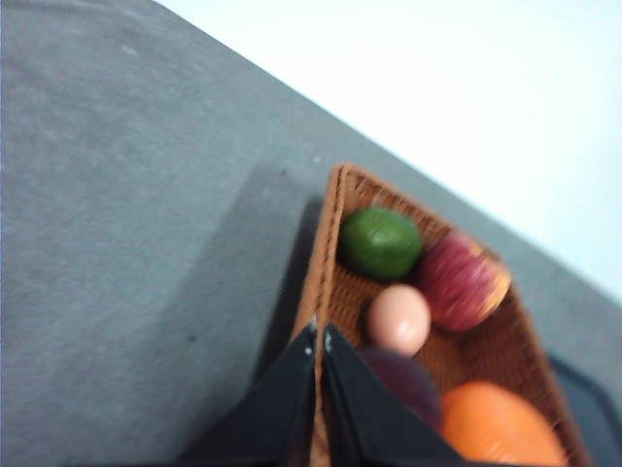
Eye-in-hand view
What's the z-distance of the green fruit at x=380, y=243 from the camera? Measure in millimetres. Approximately 344 mm.
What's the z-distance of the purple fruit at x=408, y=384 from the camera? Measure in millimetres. Approximately 211 mm.
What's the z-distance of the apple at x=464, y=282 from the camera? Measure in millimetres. Approximately 346 mm.
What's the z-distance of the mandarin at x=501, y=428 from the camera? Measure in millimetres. Approximately 227 mm.
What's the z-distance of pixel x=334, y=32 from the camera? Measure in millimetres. Approximately 659 mm.
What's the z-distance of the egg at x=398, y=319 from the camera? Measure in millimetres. Approximately 294 mm.
